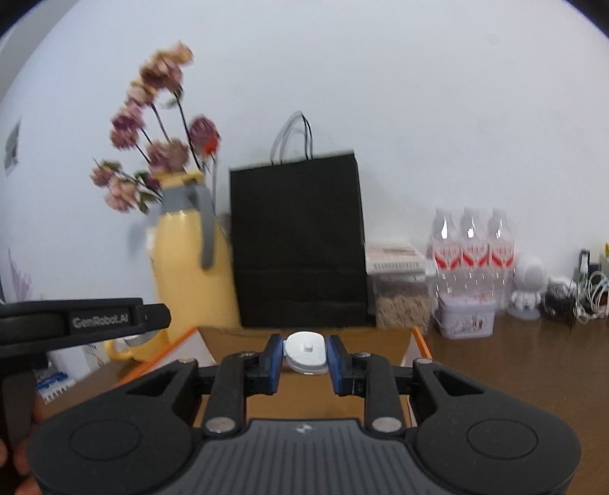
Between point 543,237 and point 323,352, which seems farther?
point 543,237

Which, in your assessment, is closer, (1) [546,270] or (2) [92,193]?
(1) [546,270]

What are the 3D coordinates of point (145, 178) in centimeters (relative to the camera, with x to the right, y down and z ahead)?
(-35.1, -21.3, 52.9)

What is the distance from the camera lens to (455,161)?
49.3 centimetres

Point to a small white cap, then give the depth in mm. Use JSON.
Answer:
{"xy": [306, 352], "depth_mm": 132}

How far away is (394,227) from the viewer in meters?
0.562

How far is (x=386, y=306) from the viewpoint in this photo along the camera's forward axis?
1.552 ft

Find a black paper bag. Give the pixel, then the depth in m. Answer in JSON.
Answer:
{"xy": [297, 243], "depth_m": 0.508}

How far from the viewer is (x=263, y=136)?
1.900ft

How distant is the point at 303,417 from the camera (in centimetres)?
30.4

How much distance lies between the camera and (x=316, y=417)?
30.2cm

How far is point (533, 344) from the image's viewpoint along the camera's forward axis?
1.190ft

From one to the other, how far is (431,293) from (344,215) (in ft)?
0.666

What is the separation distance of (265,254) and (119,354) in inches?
13.25

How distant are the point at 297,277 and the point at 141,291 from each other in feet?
1.869

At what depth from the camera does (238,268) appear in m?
0.550

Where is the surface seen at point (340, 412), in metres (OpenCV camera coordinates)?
(0.042, 0.163, 0.307)

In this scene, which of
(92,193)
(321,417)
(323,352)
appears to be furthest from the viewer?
(92,193)

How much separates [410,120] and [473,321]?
414 millimetres
